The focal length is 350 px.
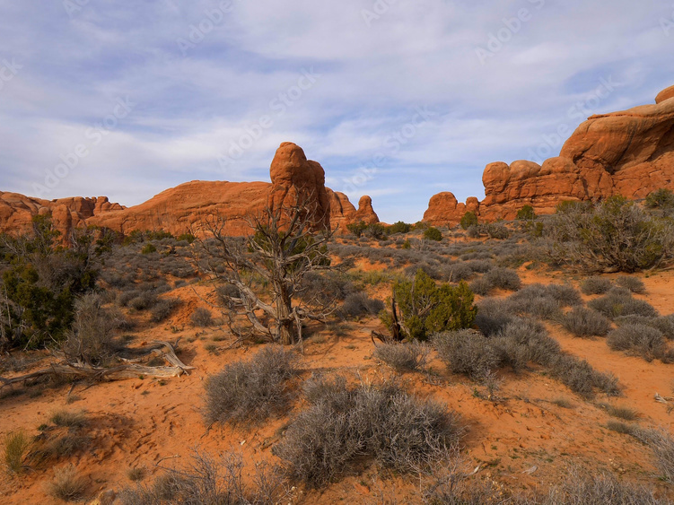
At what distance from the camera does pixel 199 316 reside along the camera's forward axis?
9.14 meters

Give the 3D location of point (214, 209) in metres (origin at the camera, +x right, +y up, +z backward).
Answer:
(-17.35, 6.01, -48.18)

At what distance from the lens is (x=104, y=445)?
13.0 feet

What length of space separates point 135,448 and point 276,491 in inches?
86.6

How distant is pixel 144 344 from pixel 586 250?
1440 cm

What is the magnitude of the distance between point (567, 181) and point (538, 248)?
37.5 metres

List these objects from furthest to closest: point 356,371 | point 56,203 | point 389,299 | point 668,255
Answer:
point 56,203 > point 668,255 > point 389,299 > point 356,371

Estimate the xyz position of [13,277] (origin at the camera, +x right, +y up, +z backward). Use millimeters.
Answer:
(-6794, -530, -7008)

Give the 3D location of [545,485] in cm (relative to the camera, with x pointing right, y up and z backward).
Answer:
(162, -183, -282)

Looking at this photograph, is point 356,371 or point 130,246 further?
point 130,246

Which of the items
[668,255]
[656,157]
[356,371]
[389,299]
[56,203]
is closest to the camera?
[356,371]

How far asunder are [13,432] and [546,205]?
5159cm

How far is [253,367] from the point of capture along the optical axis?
4.67m

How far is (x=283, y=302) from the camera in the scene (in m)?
7.03

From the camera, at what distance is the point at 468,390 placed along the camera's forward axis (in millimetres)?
4562

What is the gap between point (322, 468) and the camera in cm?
299

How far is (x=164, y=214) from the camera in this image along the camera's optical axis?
49236mm

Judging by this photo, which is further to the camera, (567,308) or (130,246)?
(130,246)

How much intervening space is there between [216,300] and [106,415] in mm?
5906

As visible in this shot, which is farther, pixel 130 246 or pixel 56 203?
pixel 56 203

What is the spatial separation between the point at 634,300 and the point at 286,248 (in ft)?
27.9

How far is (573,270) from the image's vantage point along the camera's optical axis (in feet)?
43.5

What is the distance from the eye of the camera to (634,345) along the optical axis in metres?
6.47
